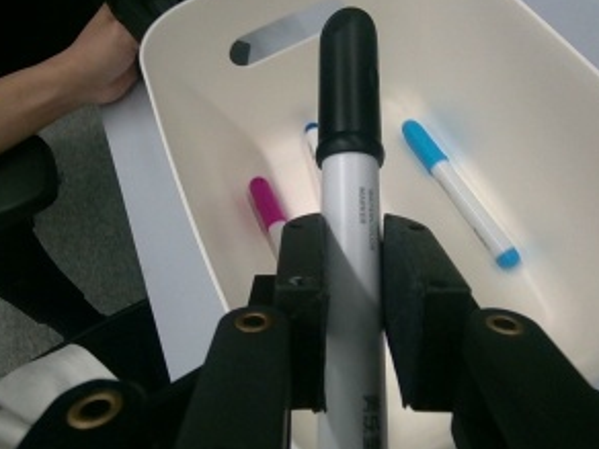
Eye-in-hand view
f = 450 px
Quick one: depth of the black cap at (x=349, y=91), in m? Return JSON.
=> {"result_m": 0.113}
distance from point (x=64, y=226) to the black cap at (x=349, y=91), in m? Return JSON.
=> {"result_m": 1.314}
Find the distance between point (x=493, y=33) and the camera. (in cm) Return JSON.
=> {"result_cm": 23.8}
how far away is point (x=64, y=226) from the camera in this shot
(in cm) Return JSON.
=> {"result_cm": 124.6}
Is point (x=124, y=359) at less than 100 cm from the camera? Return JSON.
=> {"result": true}
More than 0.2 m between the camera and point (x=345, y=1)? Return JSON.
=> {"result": true}
